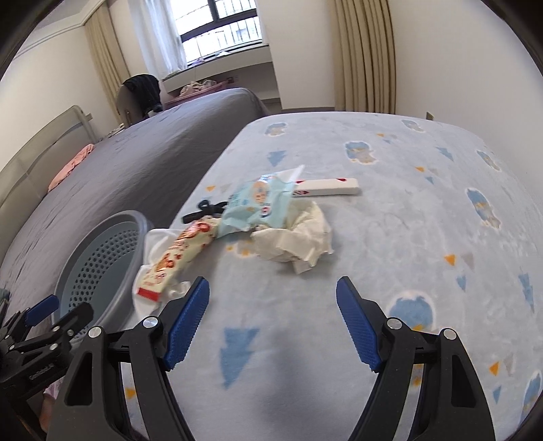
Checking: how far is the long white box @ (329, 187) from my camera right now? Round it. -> About 25 centimeters.
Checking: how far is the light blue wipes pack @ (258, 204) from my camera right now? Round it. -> About 20 centimeters.
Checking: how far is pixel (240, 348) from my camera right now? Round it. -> About 15 centimeters.
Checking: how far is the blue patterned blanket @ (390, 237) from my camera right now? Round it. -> About 20 centimeters.
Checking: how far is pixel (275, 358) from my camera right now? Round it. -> About 14 centimeters.
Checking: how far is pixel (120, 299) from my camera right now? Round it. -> About 18 centimeters.
